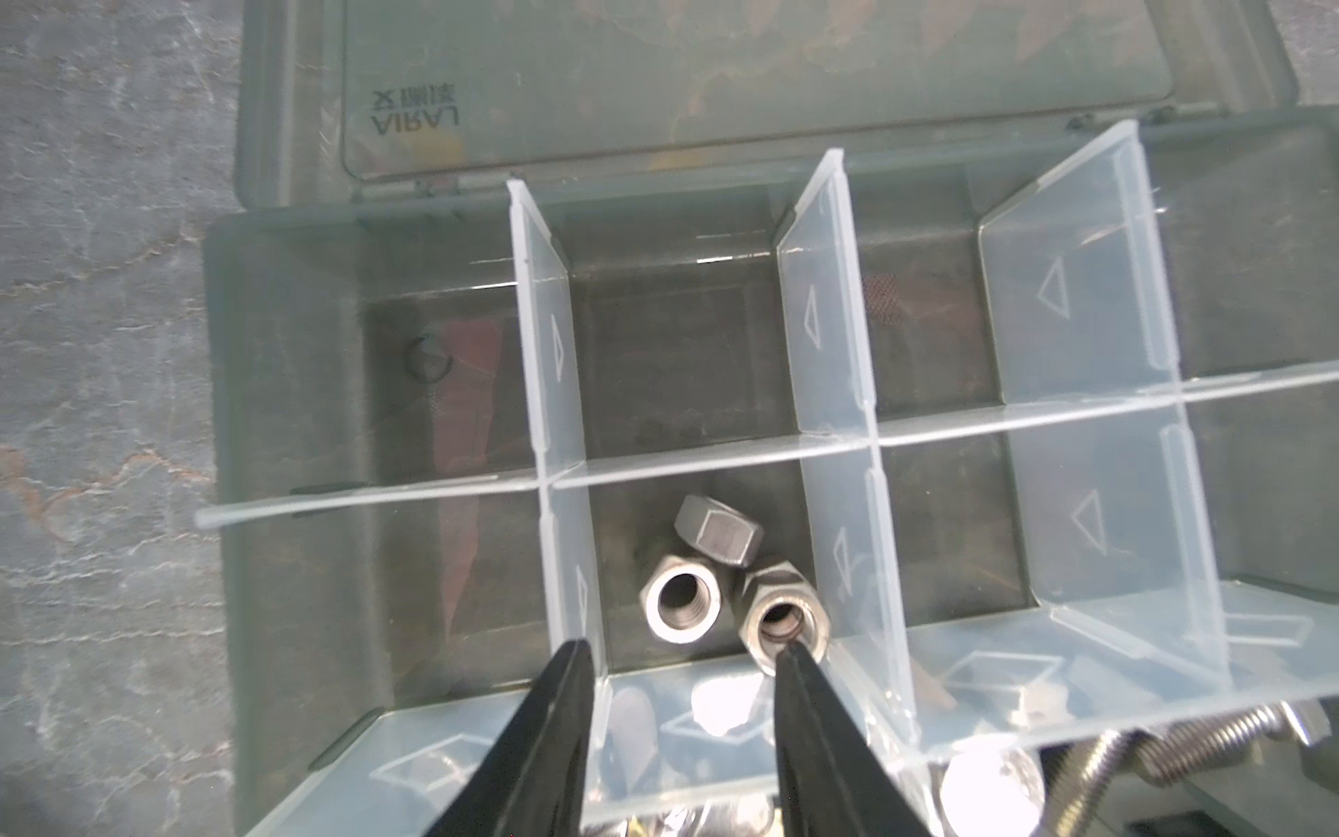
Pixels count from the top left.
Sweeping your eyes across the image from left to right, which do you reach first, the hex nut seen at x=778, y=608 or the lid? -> the lid
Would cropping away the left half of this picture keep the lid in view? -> no
